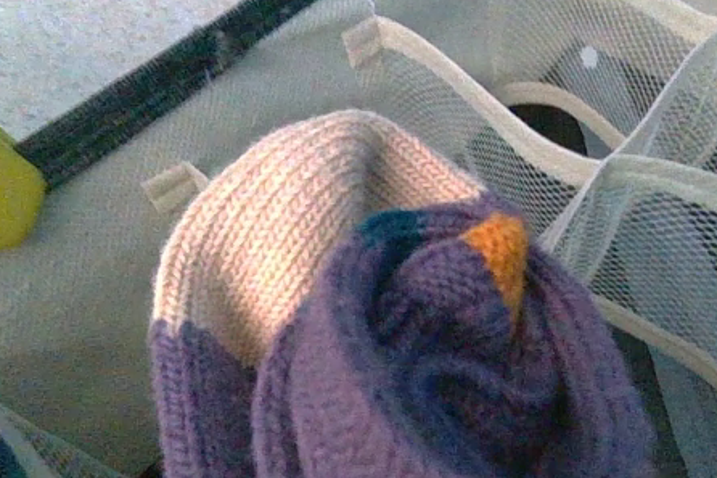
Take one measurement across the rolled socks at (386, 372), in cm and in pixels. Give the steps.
Real size ≈ 4.8 cm
Edges: (151, 372), (626, 372)
Size in pixels = 626 - 151 = 475 px
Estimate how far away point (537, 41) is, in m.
0.22
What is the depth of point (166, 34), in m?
0.31
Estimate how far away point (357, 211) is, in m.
0.07
